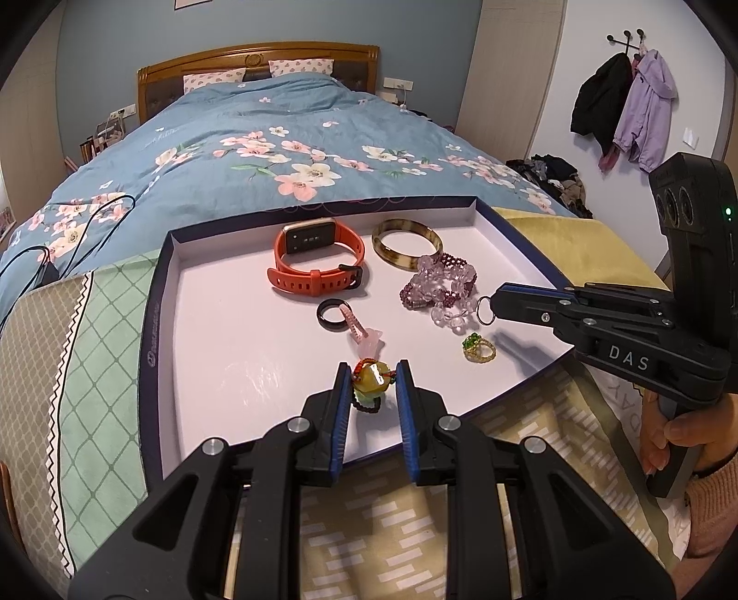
the surface at (272, 280) depth - 7.2 in.
depth to the surface at (576, 203) - 50.0 in.
nearer of the surface at (572, 306) and the surface at (440, 319) - The surface at (572, 306).
the surface at (410, 97) camera distance - 77.6 in.
